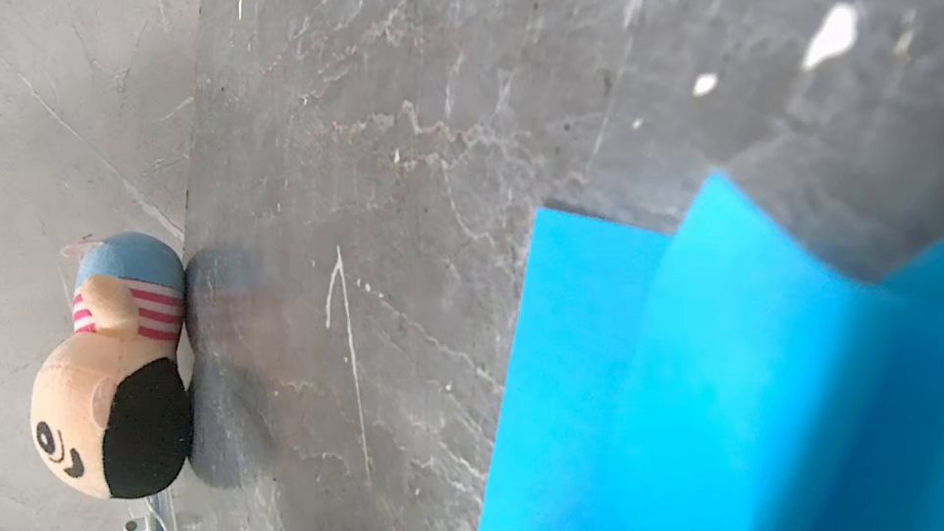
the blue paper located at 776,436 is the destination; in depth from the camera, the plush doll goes closer
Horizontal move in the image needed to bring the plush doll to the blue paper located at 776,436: right.
